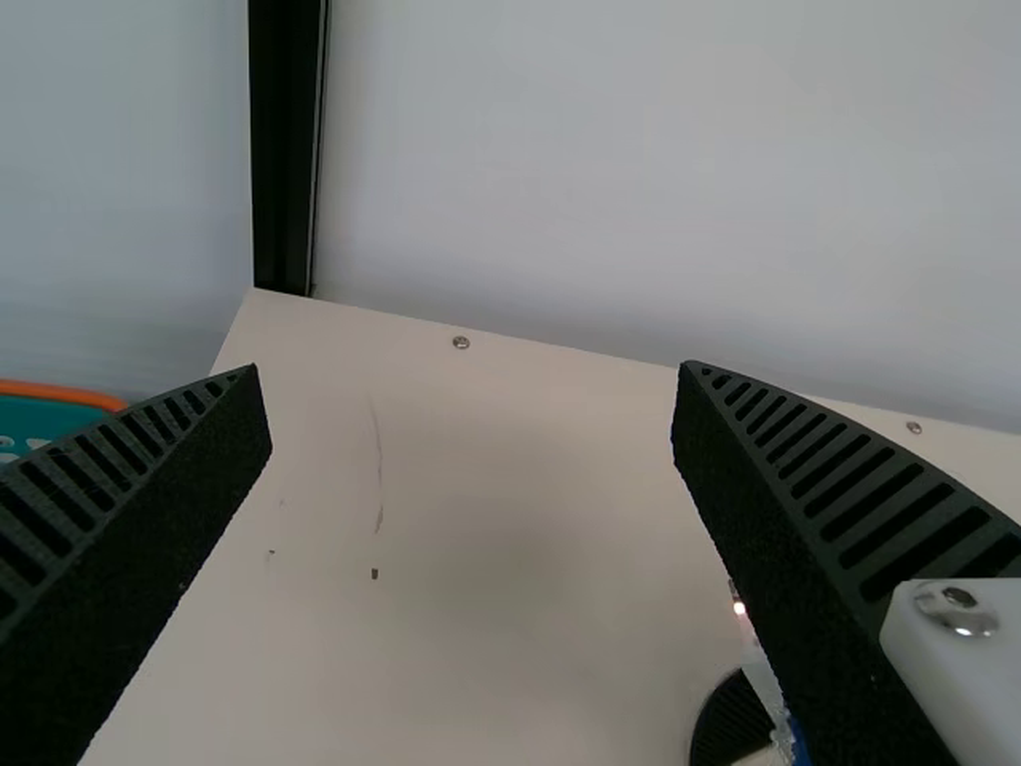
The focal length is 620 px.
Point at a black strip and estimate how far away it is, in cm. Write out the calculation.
Pixel: (289, 31)
Edges: (252, 147), (318, 147)
Size in the image = 318 - 252 = 66 px
True size: about 4.3 cm
Distance = focal length * true size / size in the image = 620 * 4.3 / 66 = 40.4 cm
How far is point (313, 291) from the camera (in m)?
0.517
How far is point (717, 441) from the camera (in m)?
0.109
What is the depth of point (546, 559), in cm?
39.1
